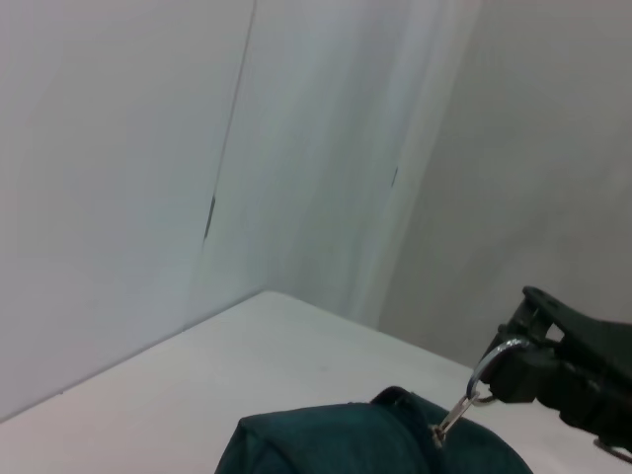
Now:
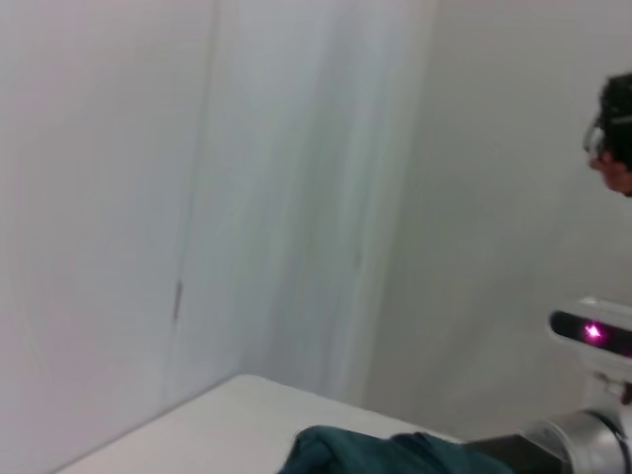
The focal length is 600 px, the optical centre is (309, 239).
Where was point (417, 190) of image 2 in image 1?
[464, 105]
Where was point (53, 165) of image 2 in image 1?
[80, 62]
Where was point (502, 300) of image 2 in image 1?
[538, 230]
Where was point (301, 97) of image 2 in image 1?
out of view
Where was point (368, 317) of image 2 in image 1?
[396, 235]
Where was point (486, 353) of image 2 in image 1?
[513, 281]
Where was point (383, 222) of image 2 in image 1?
[424, 138]
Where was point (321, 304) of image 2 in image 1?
[352, 222]
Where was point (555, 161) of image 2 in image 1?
[620, 86]
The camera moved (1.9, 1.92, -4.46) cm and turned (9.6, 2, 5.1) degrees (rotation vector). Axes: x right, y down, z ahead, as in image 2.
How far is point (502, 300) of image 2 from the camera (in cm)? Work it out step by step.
Match in image 1: (538, 230)
Lens distortion: small
Without the rotation = (538, 230) rotated by (-9.6, -2, -5.1) degrees = (519, 311)
Shift in x = 519 - 502 = 17 px
Pixels from centre = 519 - 309 = 210 px
Depth = (focal length * move right - pixels from centre * move ahead) / shift = (600 * 1.9 - 210 * (-4.46)) / 17 = (1140 - (-936.6)) / 17 = 2076.6 / 17 = 122.2 cm
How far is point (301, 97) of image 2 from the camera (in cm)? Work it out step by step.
Match in image 1: out of view, so can't triangulate
Estimated depth ~ 73.5 cm
